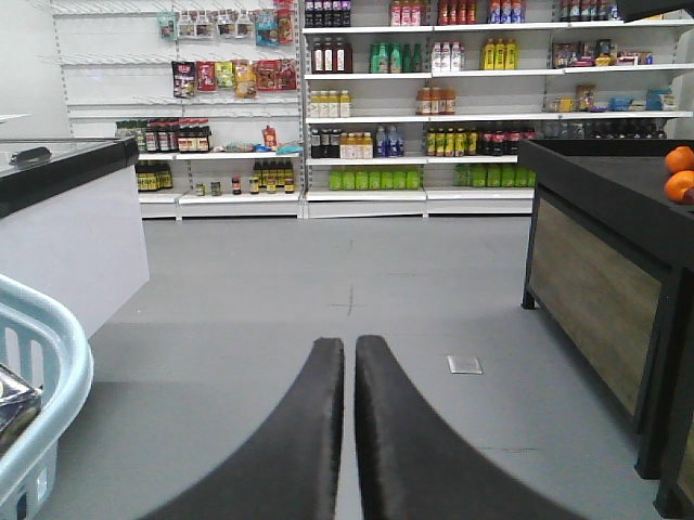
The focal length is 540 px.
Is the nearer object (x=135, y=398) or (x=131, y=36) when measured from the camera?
(x=135, y=398)

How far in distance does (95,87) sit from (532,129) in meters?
3.29

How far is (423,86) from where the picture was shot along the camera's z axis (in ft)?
13.10

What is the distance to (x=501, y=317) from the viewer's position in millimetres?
2322

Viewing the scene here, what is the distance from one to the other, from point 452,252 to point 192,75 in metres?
2.35

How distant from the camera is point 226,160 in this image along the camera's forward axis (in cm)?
414.4

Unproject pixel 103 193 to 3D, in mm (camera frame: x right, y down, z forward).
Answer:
(-711, -146, 1600)

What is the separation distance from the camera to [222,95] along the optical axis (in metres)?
4.05

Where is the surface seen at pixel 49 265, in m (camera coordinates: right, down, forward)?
(-0.719, 0.057, 1.324)

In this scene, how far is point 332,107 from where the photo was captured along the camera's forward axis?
3782 millimetres

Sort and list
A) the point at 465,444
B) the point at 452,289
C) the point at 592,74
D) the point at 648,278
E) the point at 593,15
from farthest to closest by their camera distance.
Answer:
1. the point at 592,74
2. the point at 593,15
3. the point at 452,289
4. the point at 648,278
5. the point at 465,444

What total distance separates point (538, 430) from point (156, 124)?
3370 mm

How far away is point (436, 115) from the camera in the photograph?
3.86 meters

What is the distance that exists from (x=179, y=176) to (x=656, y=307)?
360.5 cm

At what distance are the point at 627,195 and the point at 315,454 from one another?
1410mm

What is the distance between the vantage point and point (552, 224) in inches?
80.28

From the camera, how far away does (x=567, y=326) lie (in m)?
1.90

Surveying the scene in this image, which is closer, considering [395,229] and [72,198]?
[72,198]

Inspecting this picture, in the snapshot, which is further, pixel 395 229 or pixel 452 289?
pixel 395 229

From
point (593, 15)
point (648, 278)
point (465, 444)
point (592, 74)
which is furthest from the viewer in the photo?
point (592, 74)

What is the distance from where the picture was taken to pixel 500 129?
398.7 cm

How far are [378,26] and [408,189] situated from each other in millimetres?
1194

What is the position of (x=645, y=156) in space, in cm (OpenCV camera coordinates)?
(121.1, -34.5, 215.9)
